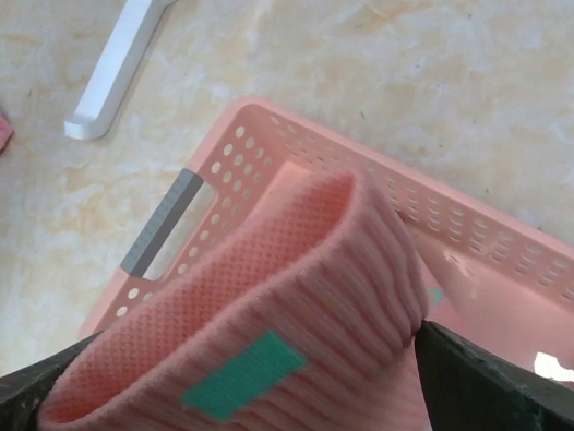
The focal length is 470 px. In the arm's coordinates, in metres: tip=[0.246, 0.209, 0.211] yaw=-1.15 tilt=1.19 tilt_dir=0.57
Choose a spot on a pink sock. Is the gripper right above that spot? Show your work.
Pink sock: pixel (259, 362)
Spot straight below the gripper: (274, 330)
Error right in the image ~ 0.013 m (as if seen from straight overhead; perspective puts the point's pixel left of the landing spot)
Error up in the image ~ -0.015 m
Image right, in the arm's axes = (cos(yaw), sin(yaw)) = (cos(-1.15), sin(-1.15)) = (0.408, -0.913)
Image up, in the arm's axes = (-sin(yaw), cos(yaw)) = (0.913, 0.408)
Move = error right * image right + error up * image up = 0.013 * (0.408, -0.913) + (-0.015) * (0.913, 0.408) = (-0.008, -0.018) m
New position = tip + move = (0.246, 0.209) + (-0.008, -0.018) = (0.238, 0.191) m
Distance to move = sqrt((-0.008)**2 + (-0.018)**2) = 0.01970 m
Lined up (within 0.02 m)? 0.01970 < 0.02, so yes
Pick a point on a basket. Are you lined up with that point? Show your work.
Basket: pixel (546, 302)
Spot straight below the gripper: (274, 330)
Error right in the image ~ 0.114 m
Error up in the image ~ 0.041 m
Image right, in the arm's axes = (cos(yaw), sin(yaw)) = (cos(-1.15), sin(-1.15)) = (0.408, -0.913)
Image up, in the arm's axes = (-sin(yaw), cos(yaw)) = (0.913, 0.408)
Move = error right * image right + error up * image up = 0.114 * (0.408, -0.913) + 0.041 * (0.913, 0.408) = (0.084, -0.087) m
New position = tip + move = (0.246, 0.209) + (0.084, -0.087) = (0.330, 0.122) m
Distance to move = sqrt(0.084**2 + (-0.087)**2) = 0.121 m
Lined up (within 0.02 m)? 0.121 >= 0.02, so no
